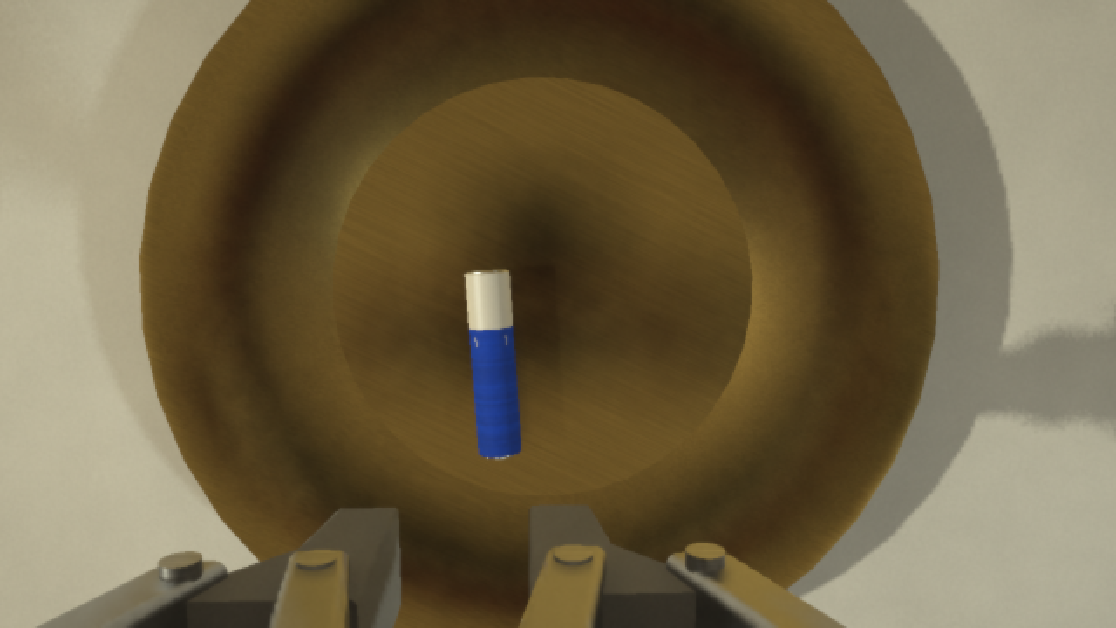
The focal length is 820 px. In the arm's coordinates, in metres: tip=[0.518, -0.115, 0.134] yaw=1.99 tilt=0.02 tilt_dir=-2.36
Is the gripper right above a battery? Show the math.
Battery: pixel (494, 363)
Spot straight below the gripper: (493, 428)
Offset right in the picture ≈ 0.000 m
Offset up in the picture ≈ 0.015 m
Picture right, in the arm's axes = (cos(yaw), sin(yaw)) = (cos(1.99), sin(1.99)) = (-0.407, 0.913)
Picture up, in the arm's axes = (-sin(yaw), cos(yaw)) = (-0.913, -0.407)
Move = offset right × picture right + offset up × picture up = 0.000 × (-0.407, 0.913) + 0.015 × (-0.913, -0.407) = (-0.014, -0.006) m
New position = tip + move = (0.518, -0.115) + (-0.014, -0.006) = (0.504, -0.121) m
Distance to move = √((-0.014)² + (-0.006)²) = 0.015 m
Lined up (within 0.02 m)? 0.015 < 0.02, so yes
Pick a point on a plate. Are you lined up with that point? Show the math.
Plate: pixel (628, 239)
Spot straight below the gripper: (493, 428)
Offset right in the picture ≈ 0.033 m
Offset up in the picture ≈ 0.043 m
Picture right, in the arm's axes = (cos(yaw), sin(yaw)) = (cos(1.99), sin(1.99)) = (-0.407, 0.913)
Picture up, in the arm's axes = (-sin(yaw), cos(yaw)) = (-0.913, -0.407)
Move = offset right × picture right + offset up × picture up = 0.033 × (-0.407, 0.913) + 0.043 × (-0.913, -0.407) = (-0.053, 0.013) m
New position = tip + move = (0.518, -0.115) + (-0.053, 0.013) = (0.465, -0.102) m
Distance to move = √((-0.053)² + 0.013²) = 0.055 m
Lined up (within 0.02 m)? 0.055 ≥ 0.02, so no
